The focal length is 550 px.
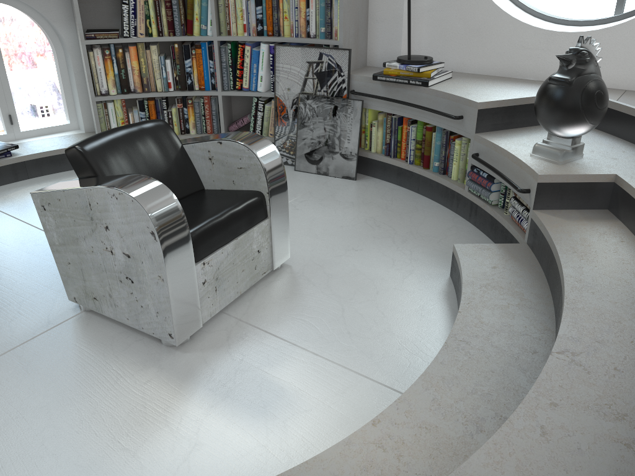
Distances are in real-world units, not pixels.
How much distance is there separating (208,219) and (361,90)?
1863 millimetres

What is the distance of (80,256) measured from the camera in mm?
2250

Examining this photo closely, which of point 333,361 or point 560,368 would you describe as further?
point 333,361

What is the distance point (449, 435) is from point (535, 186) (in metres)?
1.36

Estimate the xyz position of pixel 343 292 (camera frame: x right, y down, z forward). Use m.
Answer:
(0.12, 0.33, 2.55)

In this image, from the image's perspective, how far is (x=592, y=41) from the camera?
2496 mm

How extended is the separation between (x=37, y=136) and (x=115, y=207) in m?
2.72

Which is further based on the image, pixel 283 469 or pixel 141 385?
pixel 141 385

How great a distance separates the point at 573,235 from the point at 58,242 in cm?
215

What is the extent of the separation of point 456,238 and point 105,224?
1.83 metres

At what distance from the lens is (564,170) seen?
2503 millimetres

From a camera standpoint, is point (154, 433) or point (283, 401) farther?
point (283, 401)

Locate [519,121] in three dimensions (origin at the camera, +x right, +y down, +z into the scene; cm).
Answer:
(114, -57, 311)

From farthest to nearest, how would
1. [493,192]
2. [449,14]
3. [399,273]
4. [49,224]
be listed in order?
[449,14] > [493,192] > [399,273] > [49,224]

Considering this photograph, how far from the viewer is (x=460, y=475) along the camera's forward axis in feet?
4.03

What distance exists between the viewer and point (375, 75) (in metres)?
3.49

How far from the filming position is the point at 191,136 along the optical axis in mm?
4243

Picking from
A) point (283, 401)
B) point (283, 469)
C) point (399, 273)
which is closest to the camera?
point (283, 469)

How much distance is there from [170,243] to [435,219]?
1.76m

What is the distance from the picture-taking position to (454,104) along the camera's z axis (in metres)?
3.15

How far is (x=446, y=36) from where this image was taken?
373 centimetres

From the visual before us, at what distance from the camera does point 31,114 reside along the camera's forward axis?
27.8 m

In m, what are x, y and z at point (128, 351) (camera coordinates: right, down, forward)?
(-0.74, 0.51, 2.17)
